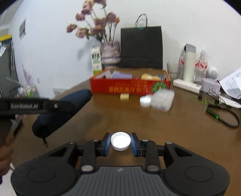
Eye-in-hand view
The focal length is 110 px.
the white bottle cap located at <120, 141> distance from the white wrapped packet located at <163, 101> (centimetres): 25.1
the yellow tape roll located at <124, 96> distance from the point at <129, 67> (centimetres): 32.4
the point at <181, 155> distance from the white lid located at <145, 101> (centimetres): 29.5
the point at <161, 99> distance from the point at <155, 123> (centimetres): 8.8
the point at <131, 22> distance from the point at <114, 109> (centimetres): 64.2
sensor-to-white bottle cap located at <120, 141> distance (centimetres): 12.0
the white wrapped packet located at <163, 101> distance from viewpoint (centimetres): 32.8
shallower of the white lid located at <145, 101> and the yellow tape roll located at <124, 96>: white lid
